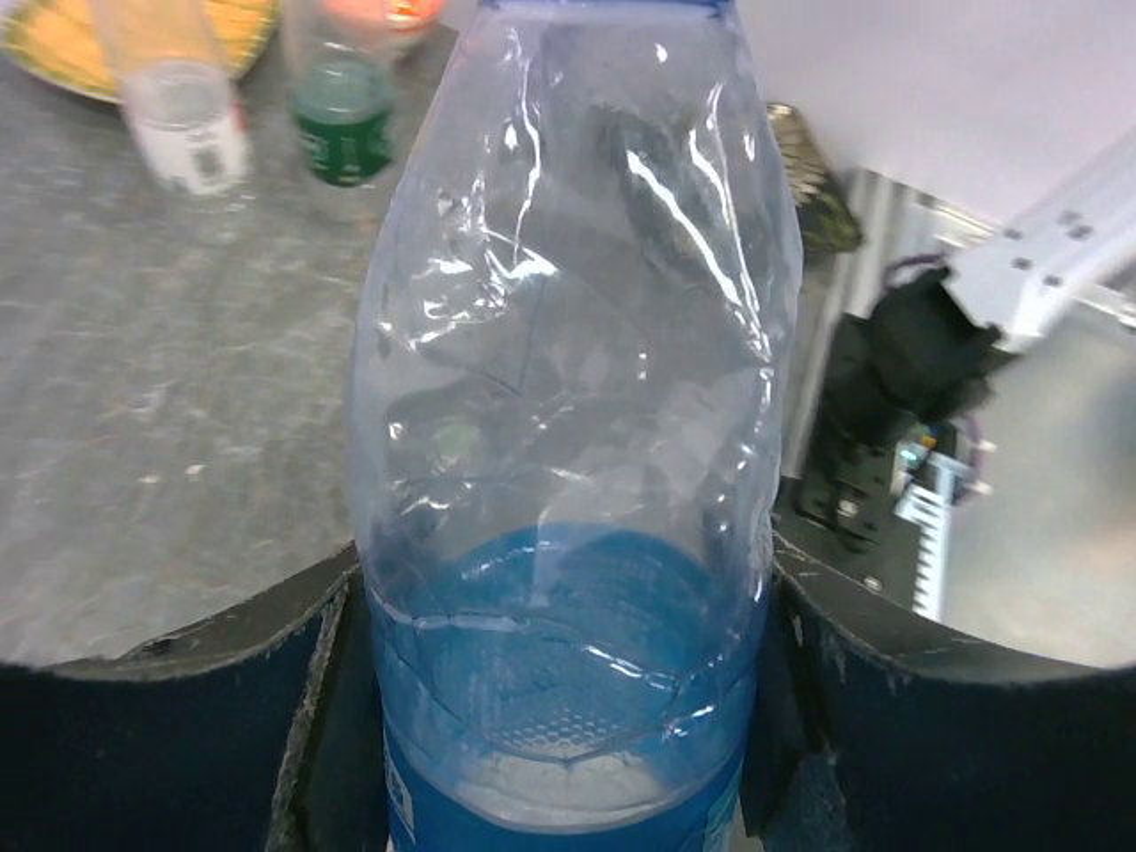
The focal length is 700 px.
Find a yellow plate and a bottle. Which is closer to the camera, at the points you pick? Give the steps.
Yellow plate: at (48, 34), depth ~ 53.6 cm
Bottle: at (341, 93), depth ~ 43.6 cm
Comparison: 43.6 < 53.6
Answer: bottle
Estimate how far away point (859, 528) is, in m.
0.490
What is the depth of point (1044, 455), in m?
0.571
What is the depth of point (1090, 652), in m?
0.491
